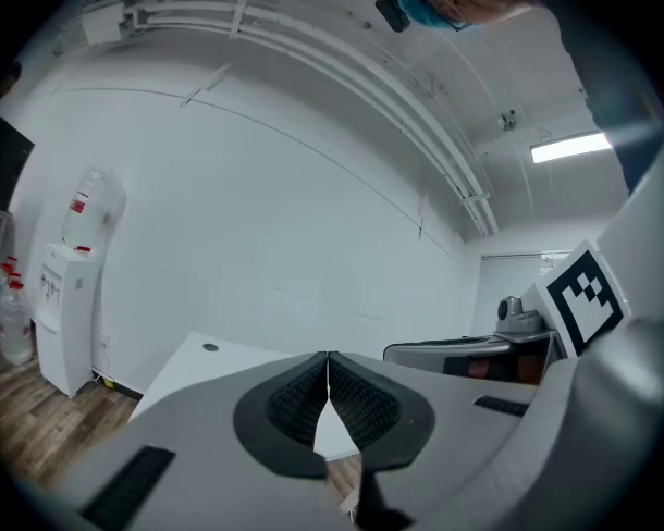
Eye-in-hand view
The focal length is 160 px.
[request] Hey, which is nearer the camera, the point at pixel (x=184, y=368) or the spot at (x=395, y=200)?
[reply] point at pixel (x=184, y=368)
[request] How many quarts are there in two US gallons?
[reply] There are eight quarts in two US gallons.
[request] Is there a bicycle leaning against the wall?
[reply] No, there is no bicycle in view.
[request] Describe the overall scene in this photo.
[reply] A wide-angle view shows a gripper in a room with white walls, a wood-look floor and pipes running near the ceiling. A water dispenser with large clear bottles stands at the left, and a black-and-white square marker is at the right. A lit ceiling light and part of a person appear toward the top right.
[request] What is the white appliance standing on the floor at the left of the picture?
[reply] A water dispenser
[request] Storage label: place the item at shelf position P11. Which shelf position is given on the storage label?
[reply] P11
